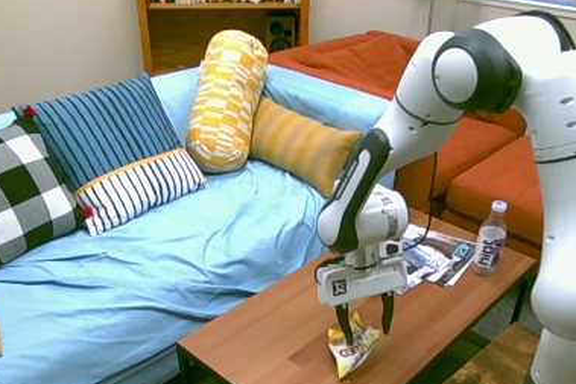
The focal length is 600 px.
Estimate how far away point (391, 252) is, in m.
1.234
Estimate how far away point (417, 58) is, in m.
0.886
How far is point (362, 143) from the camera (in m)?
0.983
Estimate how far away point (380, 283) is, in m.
1.255
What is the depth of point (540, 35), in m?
0.775
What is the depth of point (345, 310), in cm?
124.3
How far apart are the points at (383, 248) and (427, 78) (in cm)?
41.7
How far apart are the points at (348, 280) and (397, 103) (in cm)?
40.4
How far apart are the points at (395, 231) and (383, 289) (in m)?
0.181
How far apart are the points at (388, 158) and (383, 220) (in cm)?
15.9
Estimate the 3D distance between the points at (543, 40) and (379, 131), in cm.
27.1
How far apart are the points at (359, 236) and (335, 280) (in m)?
0.163
